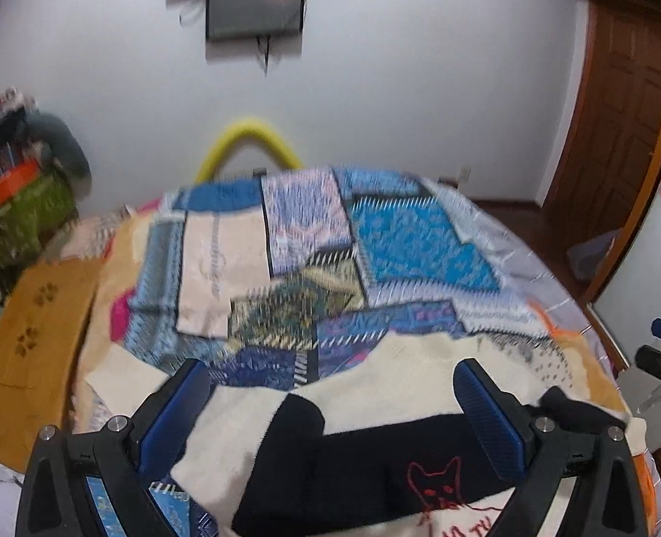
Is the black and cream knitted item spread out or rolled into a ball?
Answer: Spread out
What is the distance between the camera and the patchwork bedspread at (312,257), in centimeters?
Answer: 51 centimeters
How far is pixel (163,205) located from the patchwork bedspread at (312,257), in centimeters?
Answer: 38 centimeters
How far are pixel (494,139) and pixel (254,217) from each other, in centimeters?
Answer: 168 centimeters
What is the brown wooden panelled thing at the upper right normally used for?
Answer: It is a door, used to close off or give access to a room.
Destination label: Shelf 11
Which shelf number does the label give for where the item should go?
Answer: Shelf 11
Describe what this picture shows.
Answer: A bed with a blue patchwork cover and a black and cream knitted item with a red cat design on it, seen between two black gripper fingers in a room with pale walls.
